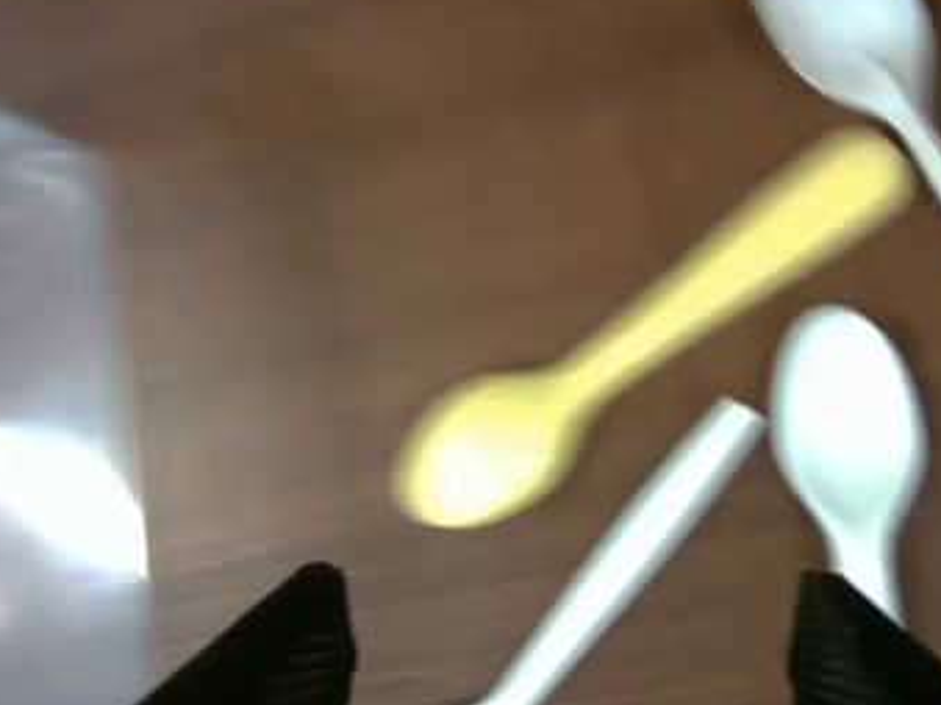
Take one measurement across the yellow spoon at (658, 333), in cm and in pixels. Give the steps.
Actual size ≈ 16.3 cm
Edge pixels: (402, 506), (906, 166)
Size in the image = √((906 - 402)² + (506 - 166)²) = 608 px
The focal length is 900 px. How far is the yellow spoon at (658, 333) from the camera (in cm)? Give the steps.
Depth = focal length · actual size / size in the image = 900 · 16.3 / 608 = 24.1 cm
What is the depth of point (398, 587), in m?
0.246
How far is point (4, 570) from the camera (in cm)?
26.6
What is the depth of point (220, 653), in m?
0.071
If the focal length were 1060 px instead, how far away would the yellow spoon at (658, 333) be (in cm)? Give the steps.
Depth = focal length · actual size / size in the image = 1060 · 16.3 / 608 = 28.4 cm
